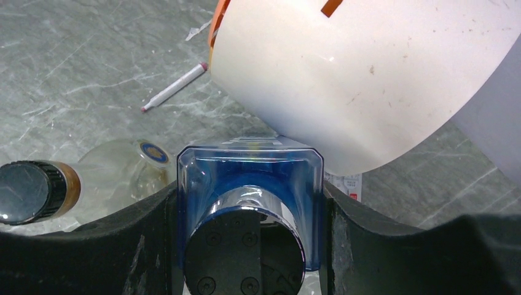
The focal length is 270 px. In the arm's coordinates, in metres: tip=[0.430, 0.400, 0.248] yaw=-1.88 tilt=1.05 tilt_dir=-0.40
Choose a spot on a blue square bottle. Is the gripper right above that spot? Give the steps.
Blue square bottle: pixel (249, 172)
Going straight down, the gripper lands at: (255, 179)
Error right in the picture ≈ -0.006 m
Error up in the picture ≈ 0.001 m
Picture right, in the arm's axes = (cos(yaw), sin(yaw)) = (cos(-1.88), sin(-1.88)) = (-0.304, -0.953)
Picture up, in the arm's axes = (-sin(yaw), cos(yaw)) = (0.953, -0.304)
Move = error right · picture right + error up · picture up = -0.006 · (-0.304, -0.953) + 0.001 · (0.953, -0.304) = (0.003, 0.005) m
Goal = tip + move = (0.430, 0.400) + (0.003, 0.005) = (0.433, 0.405) m
Length of the move = √(0.003² + 0.005²) = 0.006 m
Lined up (within 0.02 m)? 0.006 < 0.02, so yes
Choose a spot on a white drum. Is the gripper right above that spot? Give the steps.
White drum: pixel (368, 79)
Going straight down, the gripper lands at: (255, 179)
Error right in the picture ≈ 0.076 m
Error up in the picture ≈ 0.066 m
Picture right, in the arm's axes = (cos(yaw), sin(yaw)) = (cos(-1.88), sin(-1.88)) = (-0.304, -0.953)
Picture up, in the arm's axes = (-sin(yaw), cos(yaw)) = (0.953, -0.304)
Move = error right · picture right + error up · picture up = 0.076 · (-0.304, -0.953) + 0.066 · (0.953, -0.304) = (0.040, -0.092) m
Goal = tip + move = (0.430, 0.400) + (0.040, -0.092) = (0.470, 0.308) m
Length of the move = √(0.040² + (-0.092)²) = 0.100 m
Lined up (within 0.02 m)? 0.100 ≥ 0.02, so no
